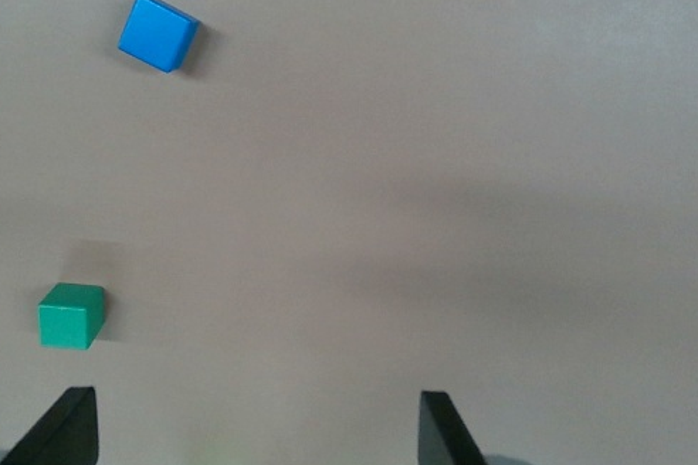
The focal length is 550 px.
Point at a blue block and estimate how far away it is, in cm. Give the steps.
Position in the image: (159, 33)
Opposite edges: (128, 19), (188, 47)
Size in the image = sqrt((188 - 128)**2 + (47 - 19)**2) = 66 px
Physical size ~ 5.4 cm
Depth = focal length * physical size / size in the image = 550 * 5.4 / 66 = 45.0 cm
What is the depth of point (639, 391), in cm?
65.4
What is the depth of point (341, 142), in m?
0.553
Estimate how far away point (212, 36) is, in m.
0.518
